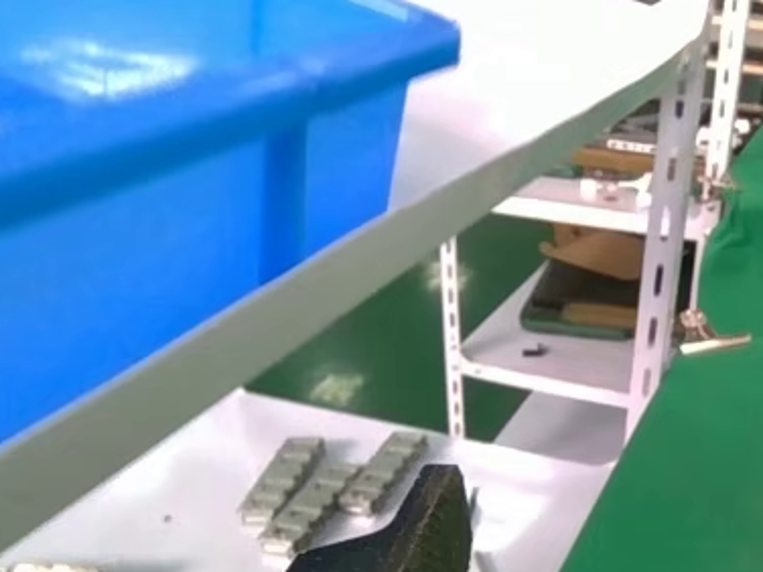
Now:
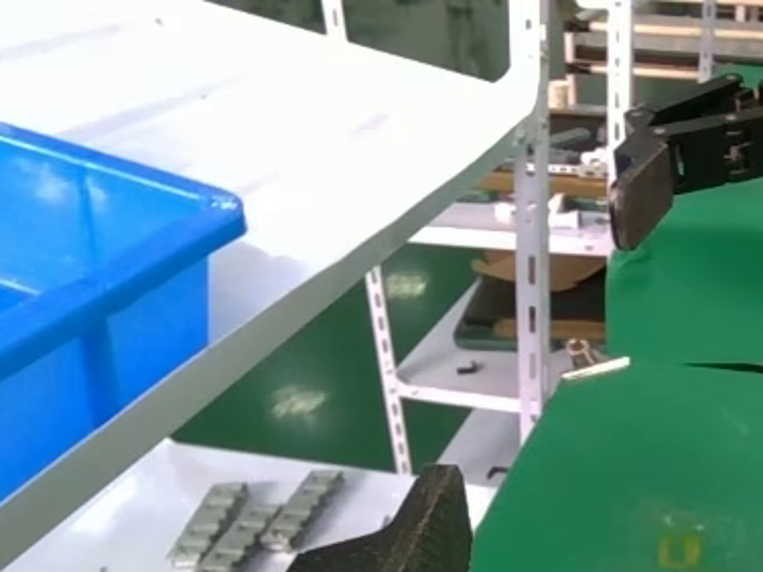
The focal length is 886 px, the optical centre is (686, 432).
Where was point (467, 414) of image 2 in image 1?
[524, 399]
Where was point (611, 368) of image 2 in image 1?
[733, 343]
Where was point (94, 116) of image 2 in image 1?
out of view
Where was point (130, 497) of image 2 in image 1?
[195, 445]
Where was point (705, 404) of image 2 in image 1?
out of view
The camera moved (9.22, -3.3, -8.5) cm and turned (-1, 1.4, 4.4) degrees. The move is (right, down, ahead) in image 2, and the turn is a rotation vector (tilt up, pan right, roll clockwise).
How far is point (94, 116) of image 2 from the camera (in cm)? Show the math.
Same point in image 1: out of view, so can't triangulate
Depth by eye ~ 55.9 cm
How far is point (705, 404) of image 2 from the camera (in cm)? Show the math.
Same point in image 1: out of view, so can't triangulate
Depth by eye ~ 87.1 cm
